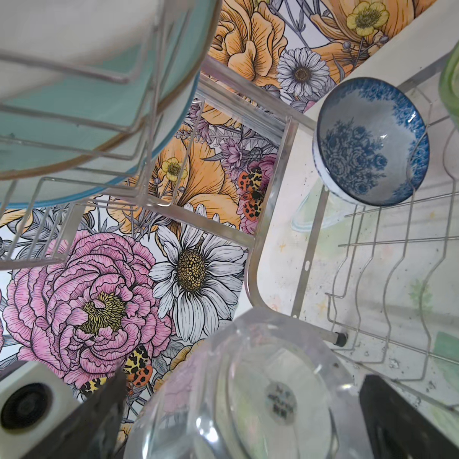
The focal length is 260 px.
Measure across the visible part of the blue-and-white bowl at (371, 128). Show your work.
Physical size ≈ 10.9 cm
Opposite edges: (315, 134), (428, 149)
Apparent size = √((428 - 315)² + (149 - 134)²) = 114 px
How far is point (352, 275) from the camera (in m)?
0.346
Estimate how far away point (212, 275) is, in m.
0.711
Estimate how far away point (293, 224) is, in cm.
53.0
